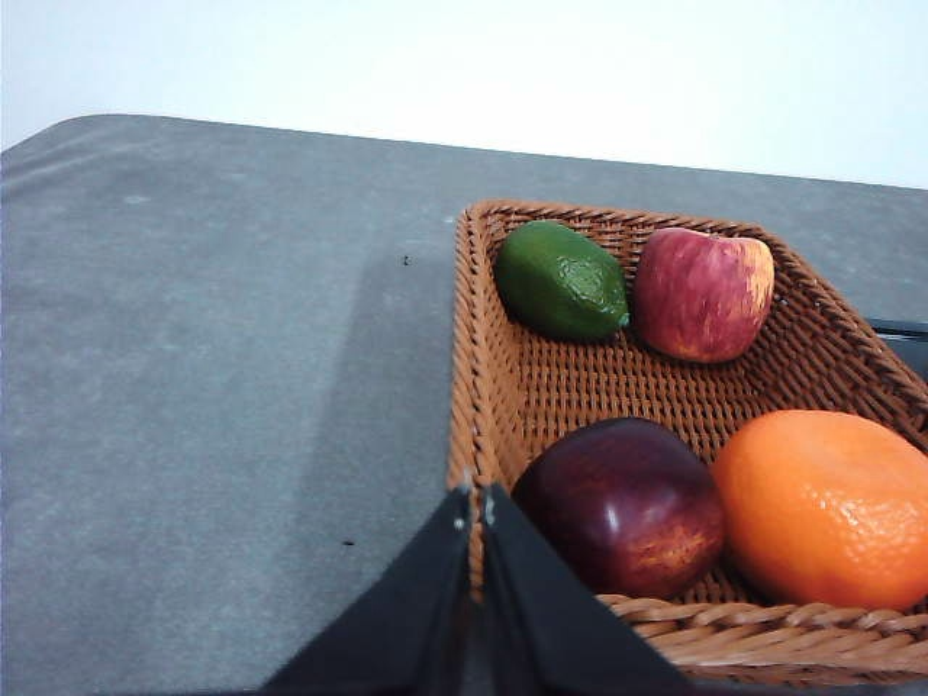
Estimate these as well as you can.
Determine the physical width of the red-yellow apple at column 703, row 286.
About 68 millimeters.
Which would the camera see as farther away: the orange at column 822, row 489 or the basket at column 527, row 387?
The basket.
